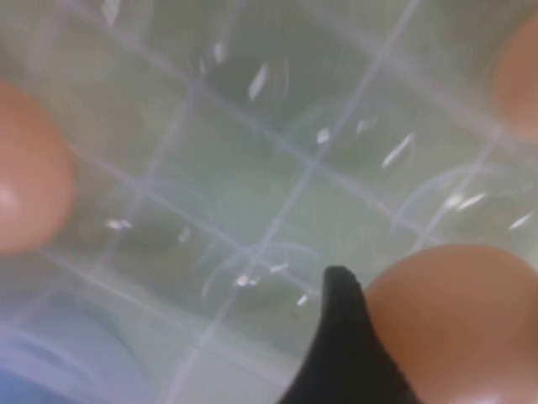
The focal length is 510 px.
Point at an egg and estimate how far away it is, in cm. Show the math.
Pixel: (36, 168)
Edge pixels: (37, 105), (37, 246)
Span in the image = 246 - 105 = 141 px
Physical span ≈ 4.4 cm
Distance = focal length * physical span / span in the image = 510 * 4.4 / 141 = 15.9 cm
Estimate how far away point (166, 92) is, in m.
0.176
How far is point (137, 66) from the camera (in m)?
0.173
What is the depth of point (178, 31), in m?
0.170
